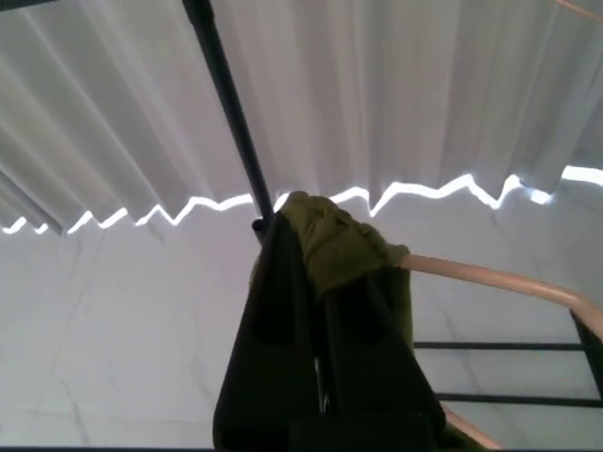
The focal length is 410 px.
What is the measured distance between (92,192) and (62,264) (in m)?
0.33

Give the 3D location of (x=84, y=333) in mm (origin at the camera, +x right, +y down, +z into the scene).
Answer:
(-788, 391, 1412)

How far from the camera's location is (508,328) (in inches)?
47.76

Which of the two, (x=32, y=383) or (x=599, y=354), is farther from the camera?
(x=32, y=383)

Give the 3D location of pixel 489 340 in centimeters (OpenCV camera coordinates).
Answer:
(53.3, 32.8, 119.9)

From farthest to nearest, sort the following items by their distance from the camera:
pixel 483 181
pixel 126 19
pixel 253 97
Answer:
1. pixel 483 181
2. pixel 253 97
3. pixel 126 19

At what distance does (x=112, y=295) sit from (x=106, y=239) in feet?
0.92

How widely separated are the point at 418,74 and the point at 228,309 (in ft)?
3.07

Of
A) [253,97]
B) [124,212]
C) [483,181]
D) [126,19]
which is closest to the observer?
[126,19]

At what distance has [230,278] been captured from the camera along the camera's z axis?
1446mm

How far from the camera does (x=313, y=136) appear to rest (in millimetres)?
1329

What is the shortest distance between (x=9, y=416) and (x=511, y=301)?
5.518 feet

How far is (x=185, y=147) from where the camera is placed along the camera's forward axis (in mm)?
1385

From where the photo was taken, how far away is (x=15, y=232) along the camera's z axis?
5.716 ft

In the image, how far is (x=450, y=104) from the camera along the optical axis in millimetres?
1192

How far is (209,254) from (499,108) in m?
1.06

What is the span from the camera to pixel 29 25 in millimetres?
1025

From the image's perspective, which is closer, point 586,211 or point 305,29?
point 305,29

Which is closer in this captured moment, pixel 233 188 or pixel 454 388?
pixel 454 388

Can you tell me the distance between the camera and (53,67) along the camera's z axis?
113.0cm

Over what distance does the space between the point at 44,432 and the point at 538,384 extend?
1498 mm

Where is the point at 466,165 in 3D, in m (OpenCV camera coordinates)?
(0.550, -0.205, 1.402)

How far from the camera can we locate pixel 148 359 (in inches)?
52.13
